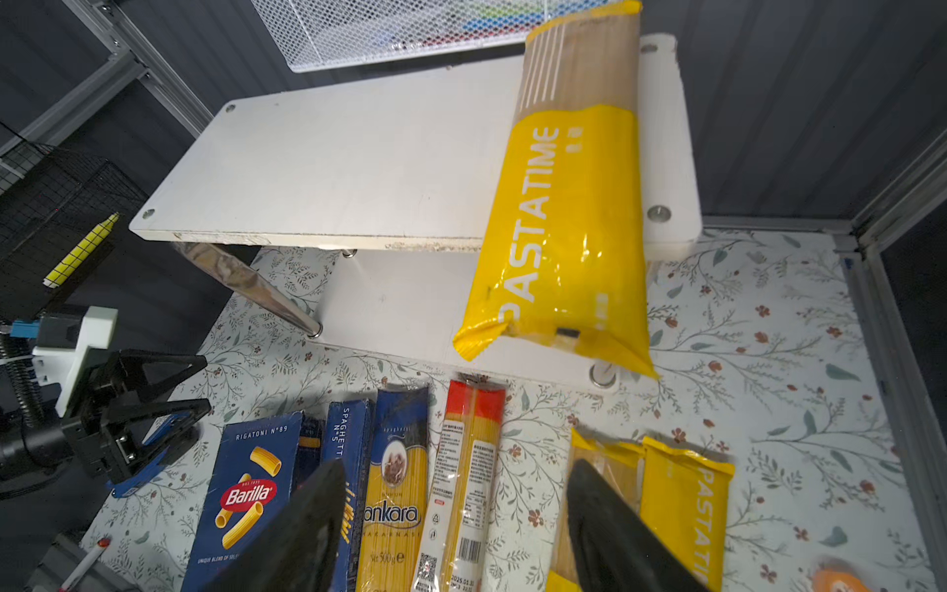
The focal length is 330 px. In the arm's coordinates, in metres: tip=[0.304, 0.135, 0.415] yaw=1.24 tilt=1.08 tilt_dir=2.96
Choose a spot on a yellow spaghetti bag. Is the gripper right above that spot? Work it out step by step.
Yellow spaghetti bag: pixel (557, 290)
Going straight down, the gripper lands at: (535, 517)
Gap right in the picture ~ 0.042 m
Gap up in the picture ~ 0.074 m
Picture right, in the arm's axes = (cos(yaw), sin(yaw)) = (cos(1.24), sin(1.24)) = (0.325, 0.946)
Picture up, in the arm's axes = (-sin(yaw), cos(yaw)) = (-0.946, 0.325)
Move = gap right * picture right + gap up * picture up = 0.042 * (0.325, 0.946) + 0.074 * (-0.946, 0.325) = (-0.056, 0.064) m
Goal = tip + move = (0.304, 0.135) + (-0.056, 0.064) = (0.248, 0.199) m
Distance to move = sqrt((-0.056)**2 + 0.064**2) = 0.085 m
Lined up (within 0.02 m)? 0.085 >= 0.02, so no
